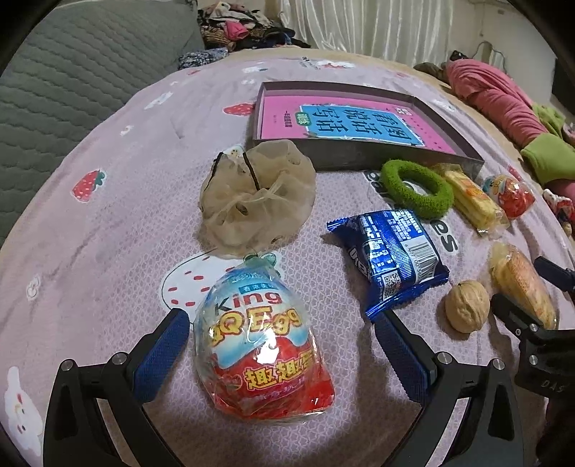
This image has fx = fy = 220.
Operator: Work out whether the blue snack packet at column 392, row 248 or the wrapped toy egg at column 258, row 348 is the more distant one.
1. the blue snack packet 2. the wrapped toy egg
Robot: 1.
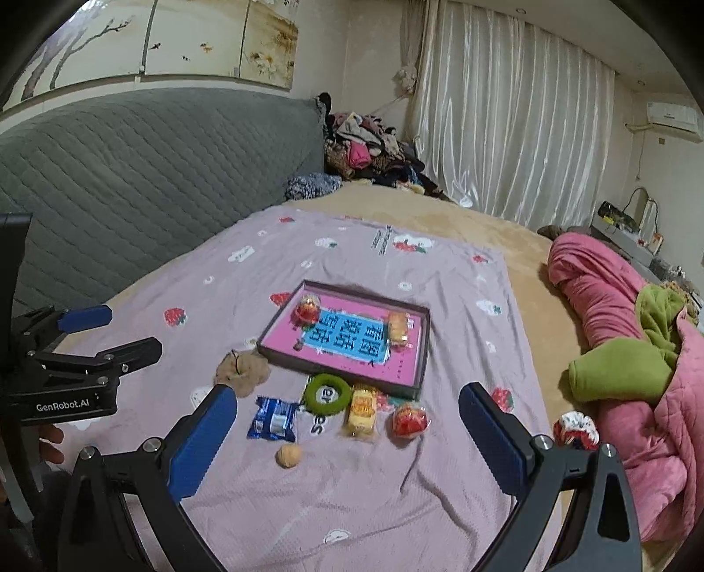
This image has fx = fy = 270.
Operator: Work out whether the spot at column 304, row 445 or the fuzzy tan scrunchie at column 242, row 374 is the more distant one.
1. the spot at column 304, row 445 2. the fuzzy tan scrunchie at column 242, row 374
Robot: 2.
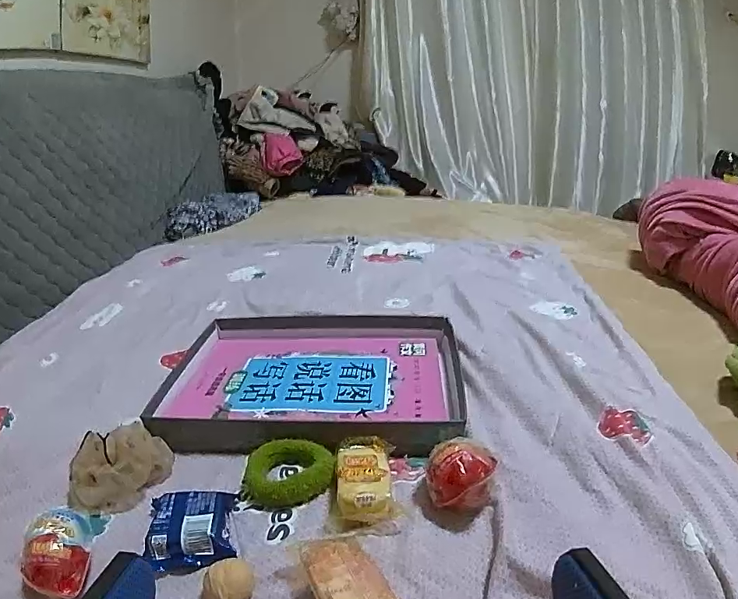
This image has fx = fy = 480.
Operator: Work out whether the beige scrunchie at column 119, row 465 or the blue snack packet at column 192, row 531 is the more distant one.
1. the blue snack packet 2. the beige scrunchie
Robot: 2.
